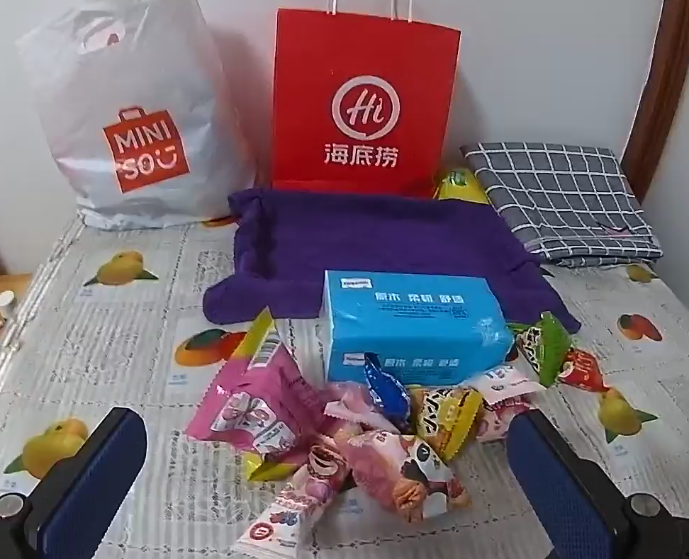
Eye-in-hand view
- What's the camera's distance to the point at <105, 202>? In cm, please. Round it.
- 48 cm.
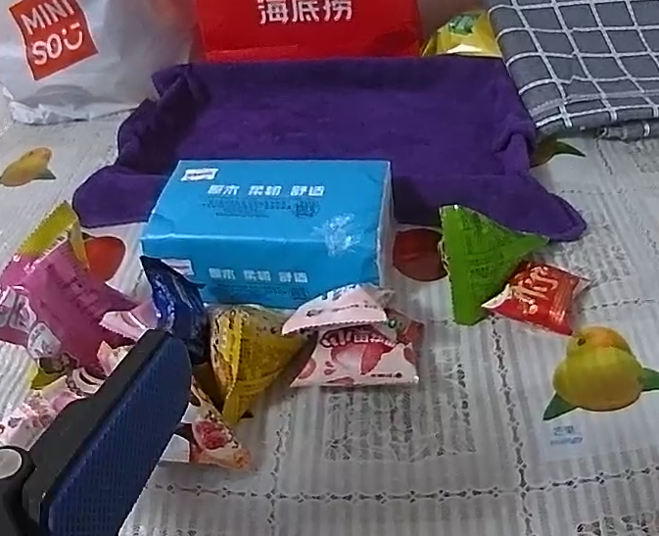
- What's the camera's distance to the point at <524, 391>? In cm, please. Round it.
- 32 cm.
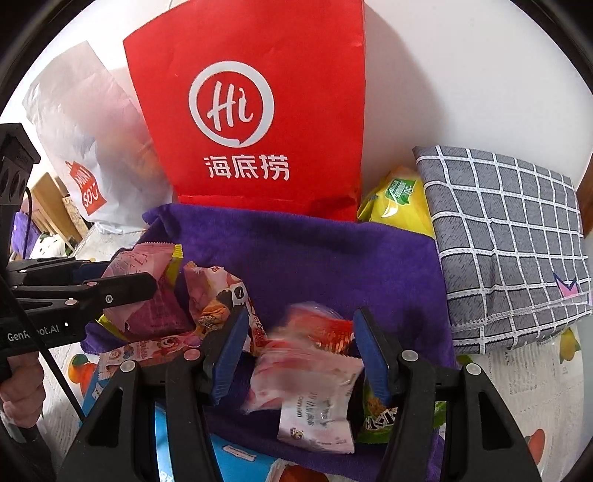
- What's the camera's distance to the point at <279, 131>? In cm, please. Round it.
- 17 cm.
